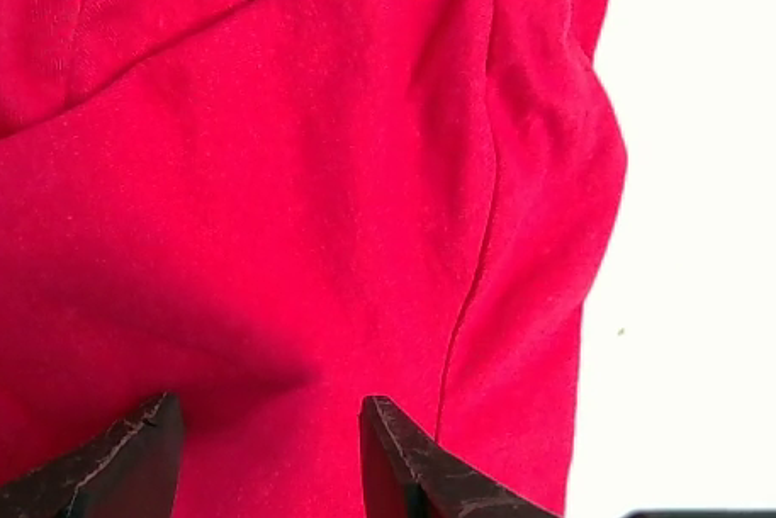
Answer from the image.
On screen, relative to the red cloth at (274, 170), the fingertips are lower.
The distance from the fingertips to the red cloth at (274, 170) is 5.5 centimetres.
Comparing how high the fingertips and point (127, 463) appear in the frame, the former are higher.
